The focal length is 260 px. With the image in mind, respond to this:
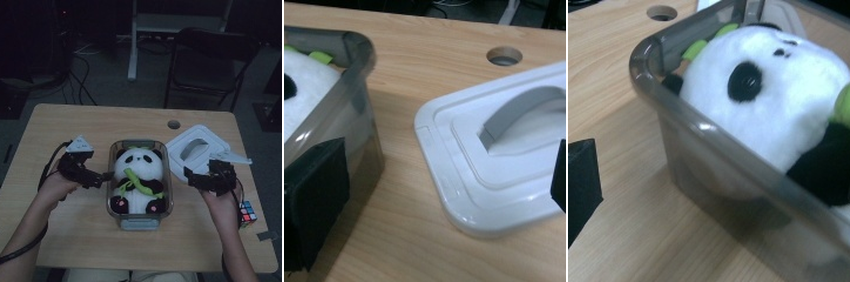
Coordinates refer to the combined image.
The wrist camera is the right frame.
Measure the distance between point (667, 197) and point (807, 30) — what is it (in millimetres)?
187

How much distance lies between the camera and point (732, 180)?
0.157 m

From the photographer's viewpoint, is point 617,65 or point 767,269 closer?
point 767,269

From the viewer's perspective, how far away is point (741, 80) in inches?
6.17

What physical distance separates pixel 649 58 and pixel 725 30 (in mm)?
75

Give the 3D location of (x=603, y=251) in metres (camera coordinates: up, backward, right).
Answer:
(-0.088, -0.200, -0.084)

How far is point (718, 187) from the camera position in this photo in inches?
6.92

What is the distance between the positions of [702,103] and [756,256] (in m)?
0.137

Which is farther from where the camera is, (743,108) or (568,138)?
(568,138)

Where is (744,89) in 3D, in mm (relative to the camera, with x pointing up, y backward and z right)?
(31, -154, 21)

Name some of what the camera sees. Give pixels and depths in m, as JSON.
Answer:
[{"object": "panda", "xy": [781, 88], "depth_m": 0.146}, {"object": "wall", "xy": [722, 200], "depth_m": 0.185}]

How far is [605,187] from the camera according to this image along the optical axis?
9.07 inches

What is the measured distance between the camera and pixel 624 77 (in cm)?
31.6

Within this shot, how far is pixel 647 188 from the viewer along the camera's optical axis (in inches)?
9.25

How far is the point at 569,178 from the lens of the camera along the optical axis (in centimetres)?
7.2

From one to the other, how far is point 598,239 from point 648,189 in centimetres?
5.8

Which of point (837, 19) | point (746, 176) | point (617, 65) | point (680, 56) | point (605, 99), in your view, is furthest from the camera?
point (617, 65)

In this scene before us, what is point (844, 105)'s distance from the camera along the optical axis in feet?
0.373
